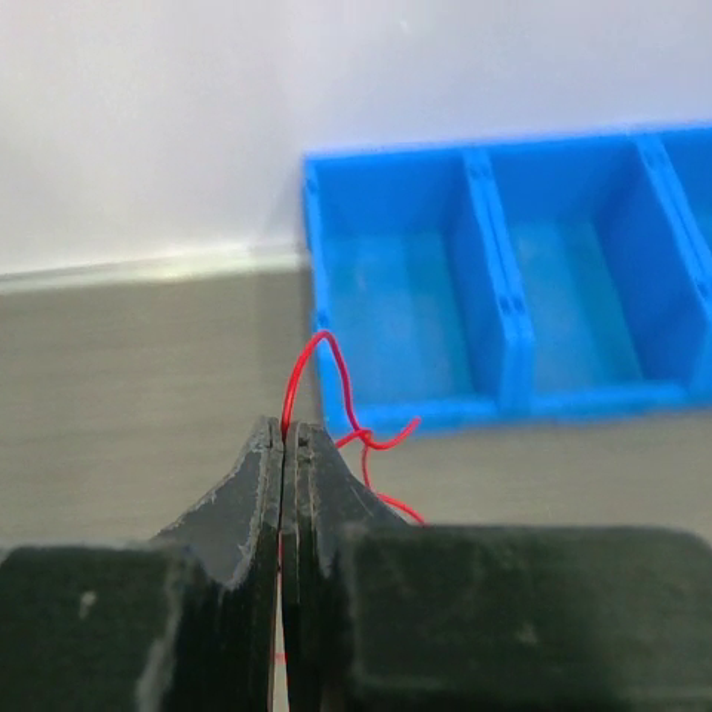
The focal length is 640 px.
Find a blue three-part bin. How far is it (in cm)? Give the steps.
Location: (579, 278)
Endpoints: (604, 136), (626, 414)
Span in pixels = √((626 - 604)² + (414 - 136)²) = 279 px
Physical span ≈ 24.6 cm
Depth = focal length × physical span / span in pixels = 640 × 24.6 / 279 = 56.4 cm
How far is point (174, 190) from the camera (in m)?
0.598
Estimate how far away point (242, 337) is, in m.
0.622
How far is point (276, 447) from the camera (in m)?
0.124
